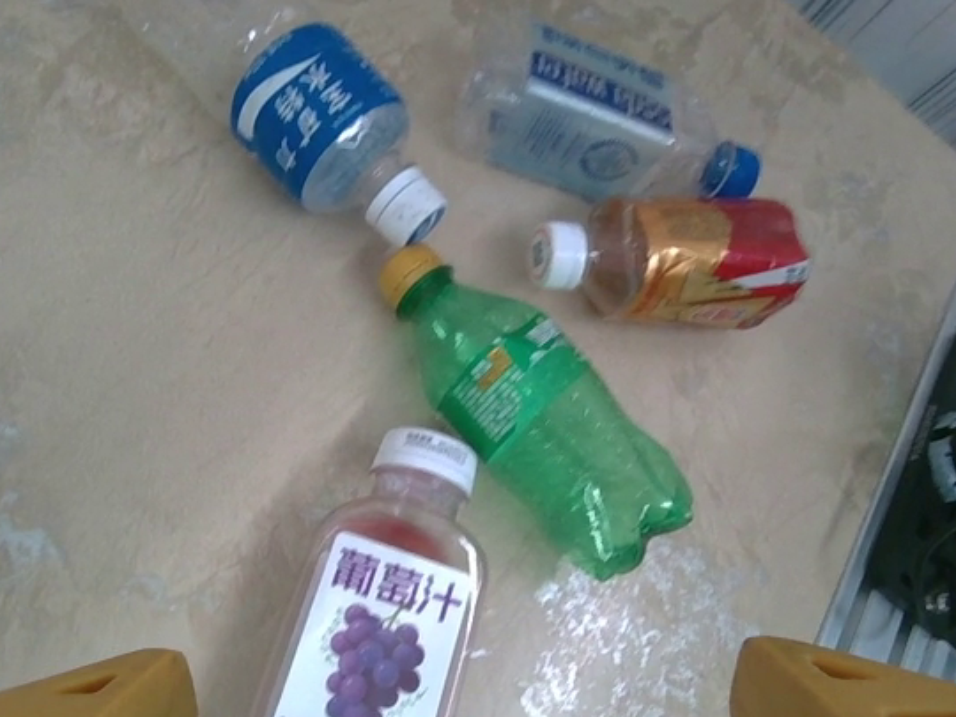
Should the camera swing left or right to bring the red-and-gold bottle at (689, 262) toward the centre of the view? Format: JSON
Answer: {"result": "right"}
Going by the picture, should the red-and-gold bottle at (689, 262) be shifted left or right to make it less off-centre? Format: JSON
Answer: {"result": "left"}
